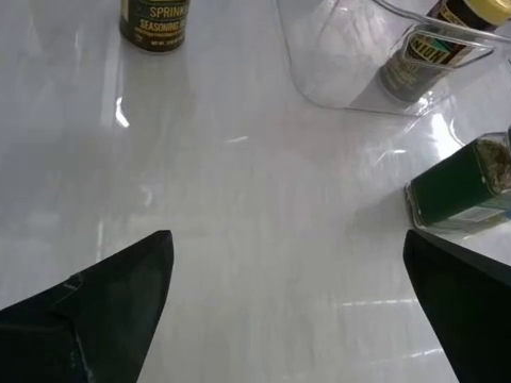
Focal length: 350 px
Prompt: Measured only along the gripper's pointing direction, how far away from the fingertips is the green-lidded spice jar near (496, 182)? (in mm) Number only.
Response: 104

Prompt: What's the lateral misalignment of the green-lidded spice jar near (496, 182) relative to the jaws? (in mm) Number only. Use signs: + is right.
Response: +133

